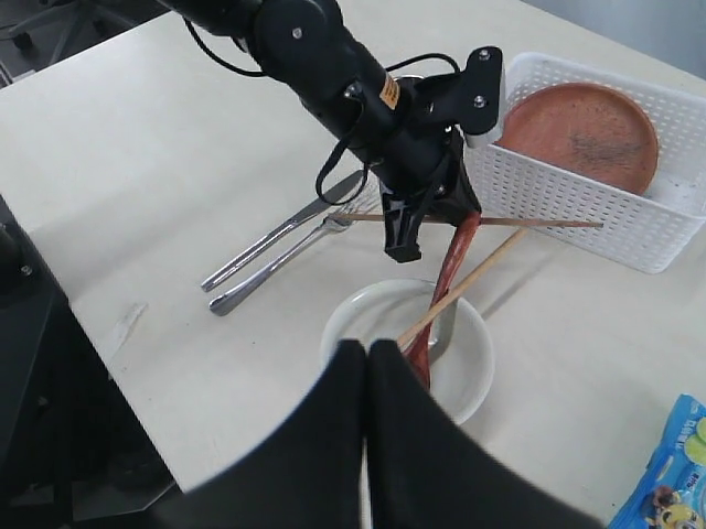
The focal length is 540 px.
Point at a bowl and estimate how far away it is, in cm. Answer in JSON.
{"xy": [381, 311], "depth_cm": 45.4}
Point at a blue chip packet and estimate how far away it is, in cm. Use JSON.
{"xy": [667, 500], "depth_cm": 35.3}
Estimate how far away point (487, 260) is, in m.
0.460
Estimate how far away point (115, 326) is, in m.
0.502
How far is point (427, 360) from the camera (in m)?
0.424
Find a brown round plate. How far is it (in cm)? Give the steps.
Pixel: (585, 129)
Opposite edges: (518, 104), (657, 153)
Size in pixels = √((657 - 518)² + (153 - 104)²) = 147 px
Real size ≈ 13.5 cm
Depth = focal length × real size / size in pixels = 540 × 13.5 / 147 = 49.6 cm
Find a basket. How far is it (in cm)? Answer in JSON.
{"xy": [648, 228], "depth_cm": 44.3}
